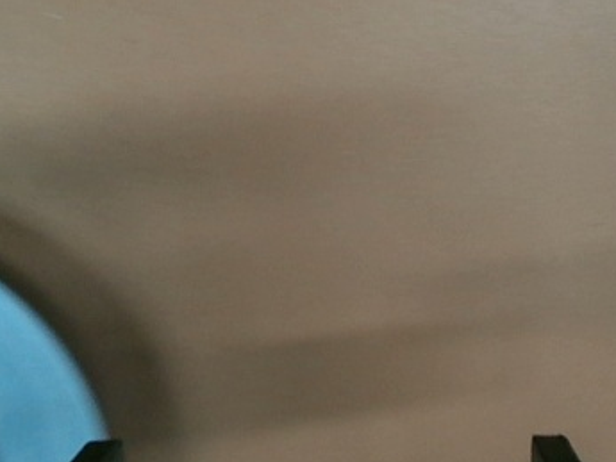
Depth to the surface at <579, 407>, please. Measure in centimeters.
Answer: 25 cm.
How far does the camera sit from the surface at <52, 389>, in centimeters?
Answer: About 25 cm.
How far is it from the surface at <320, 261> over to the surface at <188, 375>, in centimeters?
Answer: About 7 cm.
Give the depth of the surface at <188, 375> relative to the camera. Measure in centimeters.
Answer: 26 cm.
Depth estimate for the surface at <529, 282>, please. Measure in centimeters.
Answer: Around 24 cm.
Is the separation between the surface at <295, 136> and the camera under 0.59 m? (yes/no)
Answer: yes
